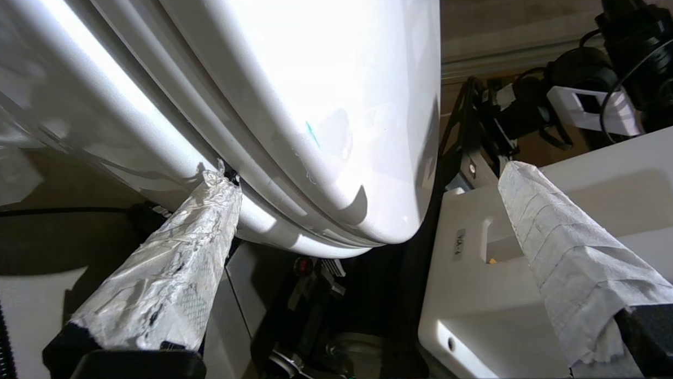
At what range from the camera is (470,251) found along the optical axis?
0.316m

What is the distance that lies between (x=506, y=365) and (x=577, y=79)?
1.264 feet

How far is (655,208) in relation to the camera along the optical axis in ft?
0.788

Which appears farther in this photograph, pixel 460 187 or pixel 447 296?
pixel 460 187

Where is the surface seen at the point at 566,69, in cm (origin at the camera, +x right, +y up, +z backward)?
(31.9, 16.6, -48.5)

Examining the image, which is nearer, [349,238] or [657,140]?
[349,238]

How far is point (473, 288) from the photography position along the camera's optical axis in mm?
289

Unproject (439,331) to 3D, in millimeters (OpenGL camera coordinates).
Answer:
(85, -117, -289)

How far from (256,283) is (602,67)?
1.677ft

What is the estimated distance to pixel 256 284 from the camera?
39.9 centimetres

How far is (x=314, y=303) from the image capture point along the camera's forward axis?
1.627 feet

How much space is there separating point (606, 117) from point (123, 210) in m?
0.702

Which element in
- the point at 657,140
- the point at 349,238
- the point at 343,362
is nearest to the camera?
the point at 349,238

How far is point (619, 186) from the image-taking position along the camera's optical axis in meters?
0.266

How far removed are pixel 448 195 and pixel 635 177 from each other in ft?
0.546

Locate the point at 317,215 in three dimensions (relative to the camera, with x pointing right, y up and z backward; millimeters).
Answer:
(-9, -12, -160)

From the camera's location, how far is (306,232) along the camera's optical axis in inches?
6.88

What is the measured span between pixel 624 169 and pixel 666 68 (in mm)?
262

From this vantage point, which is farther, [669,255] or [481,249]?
[481,249]

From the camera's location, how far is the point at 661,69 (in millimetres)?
423

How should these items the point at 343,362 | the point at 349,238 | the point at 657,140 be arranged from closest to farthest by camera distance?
the point at 349,238 → the point at 657,140 → the point at 343,362

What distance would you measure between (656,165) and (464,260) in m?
0.157

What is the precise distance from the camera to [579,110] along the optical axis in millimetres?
479
